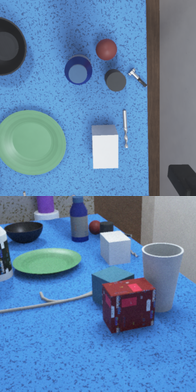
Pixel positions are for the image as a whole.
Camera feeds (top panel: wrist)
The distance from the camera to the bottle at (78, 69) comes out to 36.4cm.
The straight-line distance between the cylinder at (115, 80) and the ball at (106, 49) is 6.1cm.
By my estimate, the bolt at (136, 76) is 48.4cm from the camera.
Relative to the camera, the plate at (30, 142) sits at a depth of 51.7cm.
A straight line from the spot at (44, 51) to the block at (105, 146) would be 23.5cm long.
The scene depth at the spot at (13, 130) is 50.5cm.
